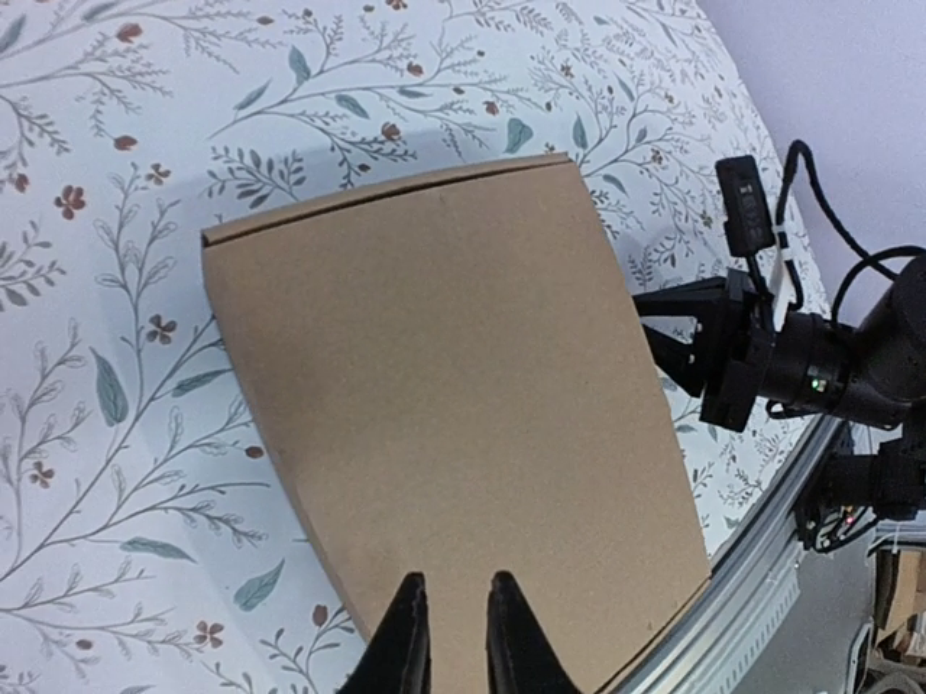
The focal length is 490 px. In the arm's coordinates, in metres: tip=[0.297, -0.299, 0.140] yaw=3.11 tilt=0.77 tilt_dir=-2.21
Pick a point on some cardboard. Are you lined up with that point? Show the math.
Cardboard: at (436, 343)
Spot straight below the gripper: (351, 527)
Error right in the image ≈ 0.032 m
Error up in the image ≈ 0.067 m
Image right, in the arm's axes = (cos(yaw), sin(yaw)) = (cos(3.11), sin(3.11)) = (-1.000, 0.032)
Image up, in the arm's axes = (-sin(yaw), cos(yaw)) = (-0.032, -1.000)
Move = error right * image right + error up * image up = 0.032 * (-1.000, 0.032) + 0.067 * (-0.032, -1.000) = (-0.034, -0.066) m
Goal = tip + move = (0.297, -0.299) + (-0.034, -0.066) = (0.263, -0.365) m
Length of the move = sqrt((-0.034)^2 + (-0.066)^2) = 0.074 m
Lined up (within 0.02 m)? 0.074 >= 0.02, so no
